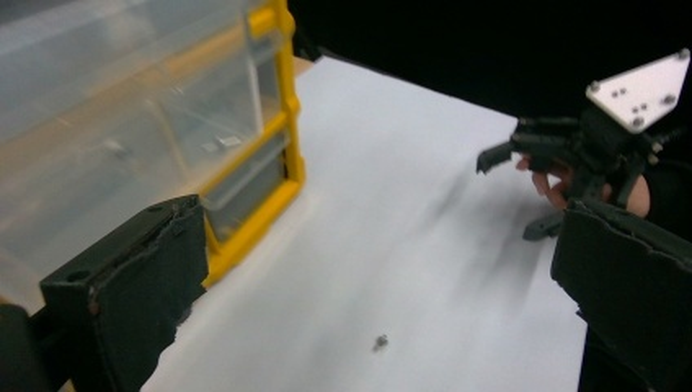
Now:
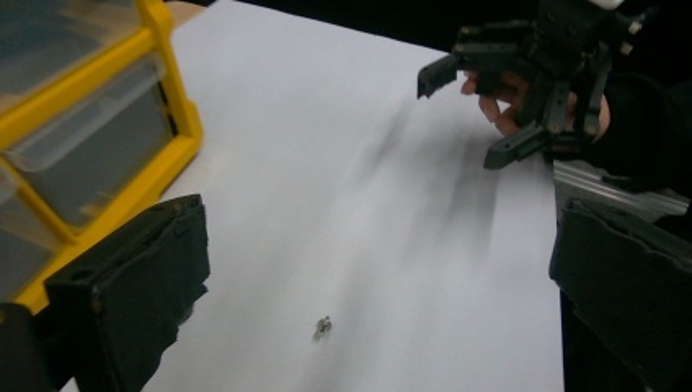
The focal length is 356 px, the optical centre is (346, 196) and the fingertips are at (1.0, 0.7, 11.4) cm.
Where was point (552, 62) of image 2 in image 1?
[592, 159]
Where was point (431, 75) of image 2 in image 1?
[488, 158]
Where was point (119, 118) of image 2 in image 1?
[259, 174]
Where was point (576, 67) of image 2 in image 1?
[612, 167]
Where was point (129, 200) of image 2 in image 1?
[252, 227]
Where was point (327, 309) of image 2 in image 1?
[385, 329]
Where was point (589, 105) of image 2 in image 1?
[618, 200]
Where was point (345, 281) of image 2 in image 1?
[401, 310]
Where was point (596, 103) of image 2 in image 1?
[623, 199]
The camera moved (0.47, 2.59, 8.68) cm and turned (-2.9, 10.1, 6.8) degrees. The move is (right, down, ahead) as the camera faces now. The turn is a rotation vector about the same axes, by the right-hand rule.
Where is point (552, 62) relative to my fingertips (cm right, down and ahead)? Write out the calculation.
Match in image 1: (592, 159)
Lens distortion: small
Corrected for the turn = (592, 159) rotated by (2.9, -10.1, -6.8) degrees = (504, 122)
Shift in y = 122 - 62 = 60 px
Pixels from centre = 122 - 196 = -74 px
Depth = (focal length * move down - pixels from centre * move ahead) / shift = (356 * 2.59 - (-74) * 8.68) / 60 = (922.04 - (-642.32)) / 60 = 1564.36 / 60 = 26.1 cm
Right of the camera ≈ 15.4 cm
Down from the camera ≈ -9.9 cm
From the fingertips = (right, down, depth) - fingertips = (15.4, -9.9, 26.1) - (1.0, 0.7, 11.4) = (14.4, -10.6, 14.7) cm
If I closed now, would that point be between the fingertips? no
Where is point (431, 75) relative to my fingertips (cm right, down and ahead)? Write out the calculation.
Match in image 1: (488, 158)
Lens distortion: small
Corrected for the turn = (488, 158) rotated by (2.9, -10.1, -6.8) degrees = (414, 130)
Shift in y = 130 - 75 = 55 px
Pixels from centre = 130 - 196 = -66 px
Depth = (focal length * move down - pixels from centre * move ahead) / shift = (356 * 2.59 - (-66) * 8.68) / 55 = (922.04 - (-572.88)) / 55 = 1494.92 / 55 = 27.2 cm
Right of the camera = (x - centre x) * depth / focal length = (431 - 346) * 27.2 / 356 = 6.5 cm
Down from the camera = (y - centre y) * depth / focal length = (75 - 196) * 27.2 / 356 = -9.2 cm
From the fingertips = (right, down, depth) - fingertips = (6.5, -9.2, 27.2) - (1.0, 0.7, 11.4) = (5.5, -9.9, 15.8) cm
If I closed now, would that point be between the fingertips? no
